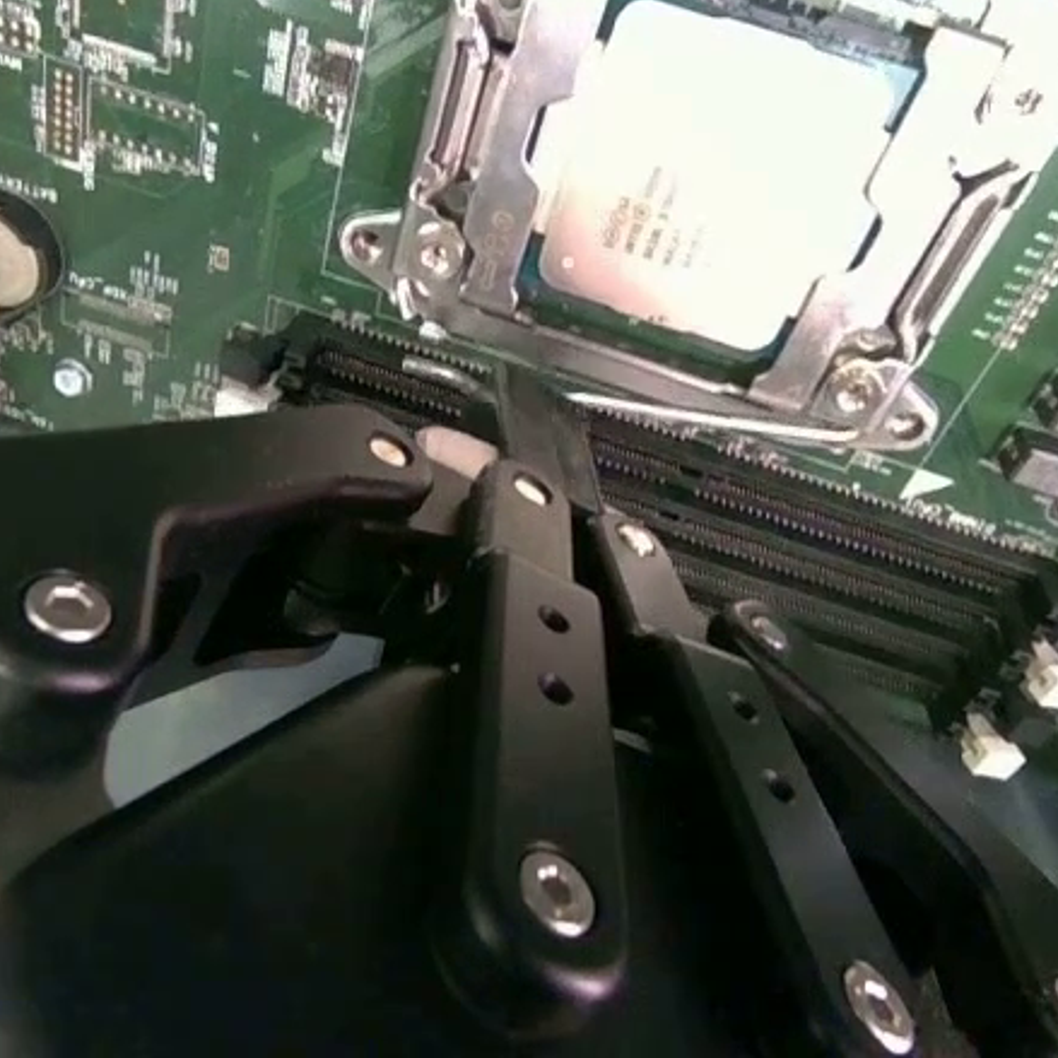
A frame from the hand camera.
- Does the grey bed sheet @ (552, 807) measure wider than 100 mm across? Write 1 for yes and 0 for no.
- I can't answer that: there isn't a grey bed sheet in the photo.
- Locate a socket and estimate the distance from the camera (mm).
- (415, 239), 153 mm
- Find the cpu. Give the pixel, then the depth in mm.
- (714, 155), 135 mm
